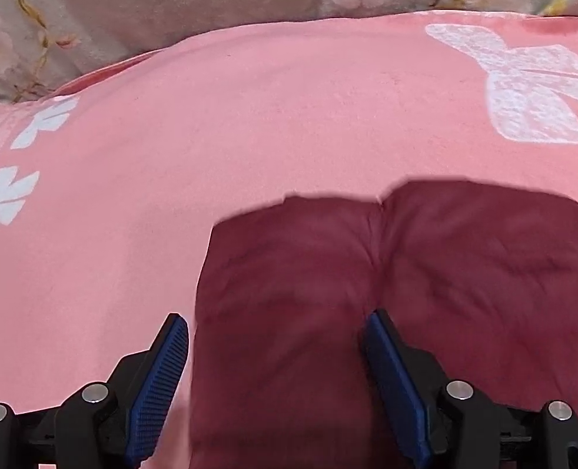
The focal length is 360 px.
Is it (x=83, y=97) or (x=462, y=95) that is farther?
(x=83, y=97)

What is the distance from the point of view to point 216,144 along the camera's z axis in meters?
0.312

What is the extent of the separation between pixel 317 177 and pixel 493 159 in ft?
0.461

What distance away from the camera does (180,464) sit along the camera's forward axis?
5.76 inches

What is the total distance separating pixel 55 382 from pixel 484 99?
1.368 feet

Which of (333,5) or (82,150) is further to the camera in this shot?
(333,5)

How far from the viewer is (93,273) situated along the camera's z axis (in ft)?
0.796

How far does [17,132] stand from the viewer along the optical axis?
39.2cm

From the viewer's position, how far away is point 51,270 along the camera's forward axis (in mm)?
252

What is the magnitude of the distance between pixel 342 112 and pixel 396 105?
0.049m

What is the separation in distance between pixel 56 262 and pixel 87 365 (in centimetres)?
11.2

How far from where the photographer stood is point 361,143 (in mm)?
279

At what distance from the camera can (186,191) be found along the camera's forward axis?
286 mm

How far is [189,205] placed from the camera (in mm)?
275

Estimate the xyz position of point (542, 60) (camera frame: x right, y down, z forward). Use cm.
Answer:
(32.6, -22.0, 34.1)

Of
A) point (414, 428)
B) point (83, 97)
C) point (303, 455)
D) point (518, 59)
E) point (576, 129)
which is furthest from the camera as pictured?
point (83, 97)

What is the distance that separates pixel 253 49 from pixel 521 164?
311 millimetres

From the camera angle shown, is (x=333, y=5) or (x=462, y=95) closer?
(x=462, y=95)

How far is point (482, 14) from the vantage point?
1.346 ft

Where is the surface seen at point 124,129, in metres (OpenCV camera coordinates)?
(-0.178, -0.114, 0.357)

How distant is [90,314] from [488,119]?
1.155 ft

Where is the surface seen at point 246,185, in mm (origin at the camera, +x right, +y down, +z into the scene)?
(-33, -38, 277)

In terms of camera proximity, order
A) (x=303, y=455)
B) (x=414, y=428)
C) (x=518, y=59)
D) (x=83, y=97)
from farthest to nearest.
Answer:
(x=83, y=97) → (x=518, y=59) → (x=303, y=455) → (x=414, y=428)
